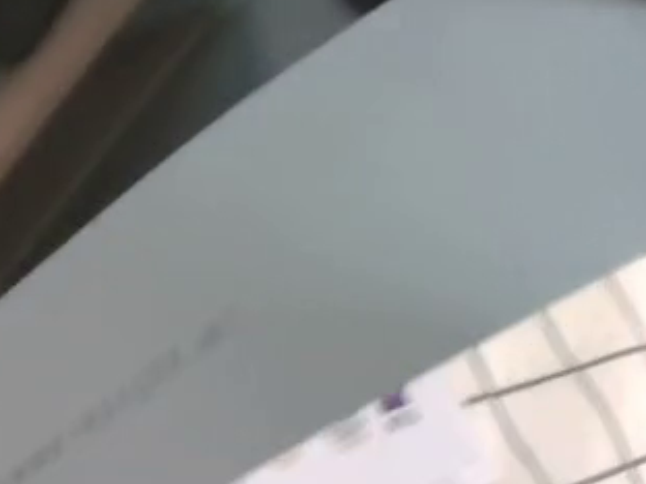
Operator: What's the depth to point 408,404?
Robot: 44.5 cm
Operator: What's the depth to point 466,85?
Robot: 19.2 cm
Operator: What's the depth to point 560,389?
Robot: 51.2 cm
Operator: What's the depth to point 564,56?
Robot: 18.4 cm
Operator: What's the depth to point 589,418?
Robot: 51.4 cm
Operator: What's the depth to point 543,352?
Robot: 52.0 cm
